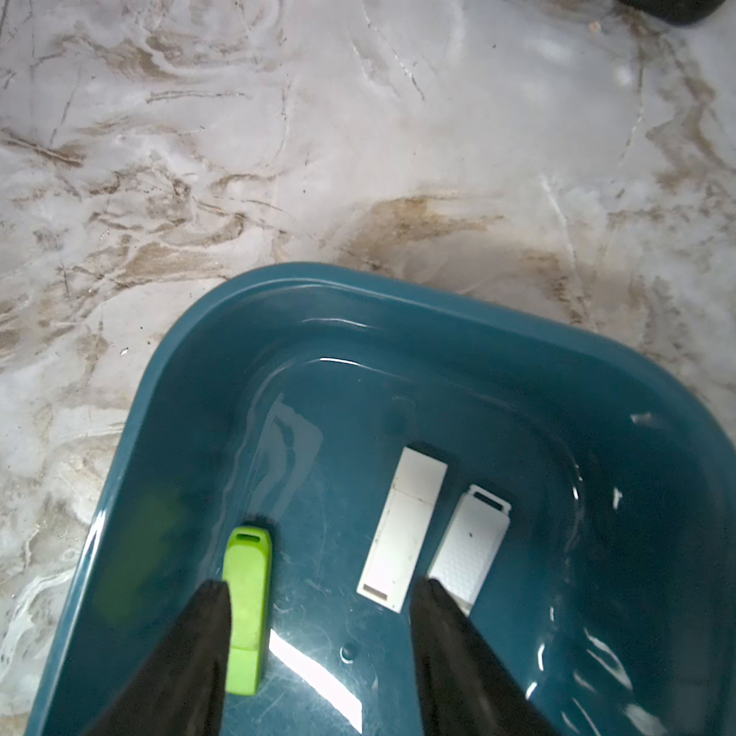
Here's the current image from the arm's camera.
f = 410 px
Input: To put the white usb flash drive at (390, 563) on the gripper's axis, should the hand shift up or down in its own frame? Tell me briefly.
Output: It's down.
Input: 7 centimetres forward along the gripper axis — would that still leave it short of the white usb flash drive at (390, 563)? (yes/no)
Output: No.
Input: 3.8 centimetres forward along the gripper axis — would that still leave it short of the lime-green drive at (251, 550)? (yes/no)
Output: Yes.
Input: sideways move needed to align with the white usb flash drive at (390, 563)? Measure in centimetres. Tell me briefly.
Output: 2.5 centimetres to the right, approximately.
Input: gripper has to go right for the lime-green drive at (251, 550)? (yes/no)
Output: No.
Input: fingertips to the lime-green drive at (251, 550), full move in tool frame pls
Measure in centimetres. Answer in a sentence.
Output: It's 3.0 centimetres to the left, 4.8 centimetres down and 5.5 centimetres forward in the gripper's frame.
